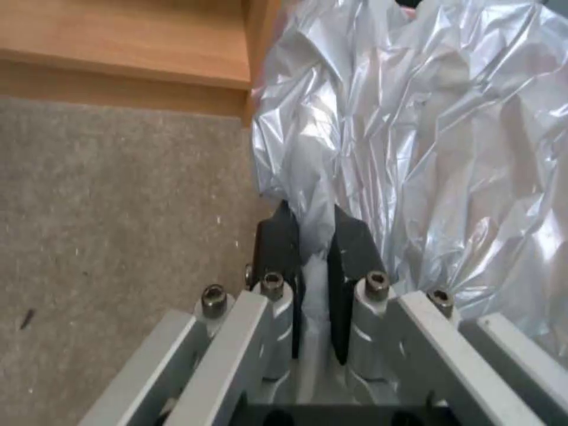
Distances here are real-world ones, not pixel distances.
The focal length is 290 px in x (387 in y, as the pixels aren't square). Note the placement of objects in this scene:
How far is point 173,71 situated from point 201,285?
0.21m

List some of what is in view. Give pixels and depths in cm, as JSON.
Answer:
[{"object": "carpet", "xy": [106, 225], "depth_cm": 32.5}]

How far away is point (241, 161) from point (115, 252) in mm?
182

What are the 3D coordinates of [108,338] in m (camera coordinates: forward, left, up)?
(0.289, 0.177, -0.095)

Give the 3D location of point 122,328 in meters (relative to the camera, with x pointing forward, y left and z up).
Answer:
(0.296, 0.167, -0.090)

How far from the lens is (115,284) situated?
12.08 inches

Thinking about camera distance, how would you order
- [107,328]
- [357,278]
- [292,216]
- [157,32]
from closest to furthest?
1. [357,278]
2. [292,216]
3. [107,328]
4. [157,32]

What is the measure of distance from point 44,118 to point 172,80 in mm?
163

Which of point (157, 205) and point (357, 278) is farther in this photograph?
point (157, 205)

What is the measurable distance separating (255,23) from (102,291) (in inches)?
11.62

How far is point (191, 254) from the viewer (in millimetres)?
343

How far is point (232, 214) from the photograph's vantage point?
0.38 metres

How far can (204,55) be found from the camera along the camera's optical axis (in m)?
0.39

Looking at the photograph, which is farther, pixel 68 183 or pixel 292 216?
pixel 68 183

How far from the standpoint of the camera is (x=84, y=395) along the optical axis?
10.58 inches

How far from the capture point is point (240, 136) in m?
0.43

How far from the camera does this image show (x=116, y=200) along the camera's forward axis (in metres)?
0.34

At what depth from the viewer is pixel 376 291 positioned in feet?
0.30
